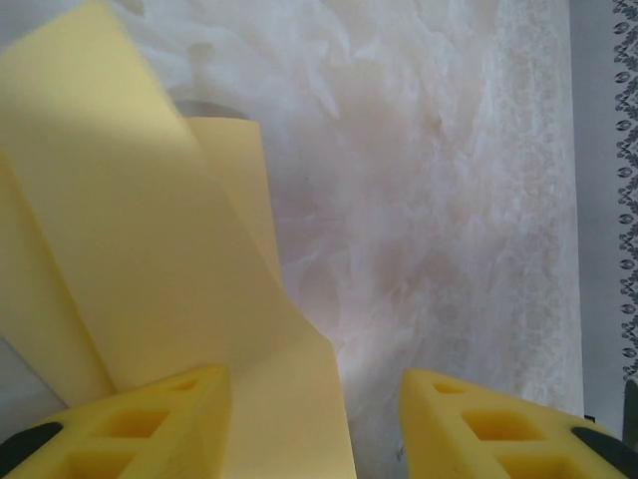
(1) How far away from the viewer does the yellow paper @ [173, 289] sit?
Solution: ~0.087 m
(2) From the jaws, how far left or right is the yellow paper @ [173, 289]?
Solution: 0.032 m to the left
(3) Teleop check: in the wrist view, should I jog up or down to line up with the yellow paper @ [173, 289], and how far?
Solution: 0.024 m up
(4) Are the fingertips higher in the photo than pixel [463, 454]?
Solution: yes
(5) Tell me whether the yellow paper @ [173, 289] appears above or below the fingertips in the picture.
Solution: above
